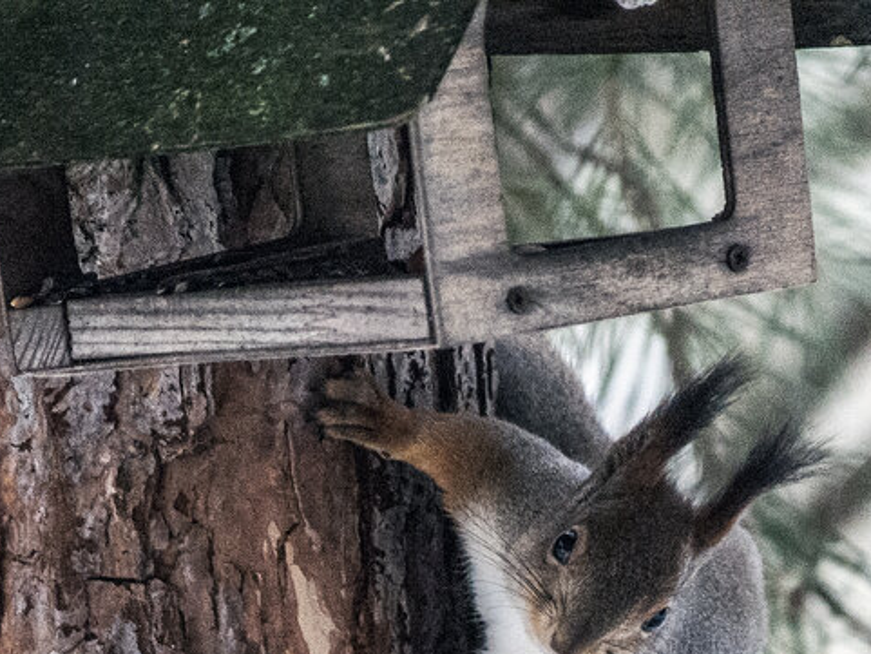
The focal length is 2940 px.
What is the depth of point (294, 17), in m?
0.714
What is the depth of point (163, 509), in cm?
78.5
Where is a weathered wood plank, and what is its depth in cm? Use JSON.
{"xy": [250, 321], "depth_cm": 72.8}
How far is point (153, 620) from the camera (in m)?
0.786
